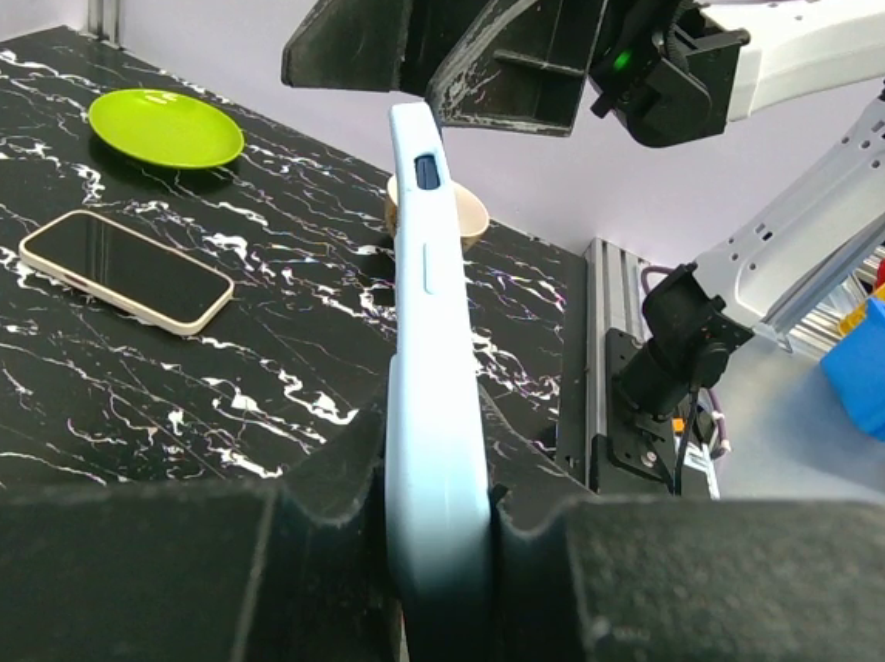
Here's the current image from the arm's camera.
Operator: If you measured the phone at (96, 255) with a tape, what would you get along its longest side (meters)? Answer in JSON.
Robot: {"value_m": 0.157}
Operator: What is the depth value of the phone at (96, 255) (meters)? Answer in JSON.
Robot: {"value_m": 0.482}
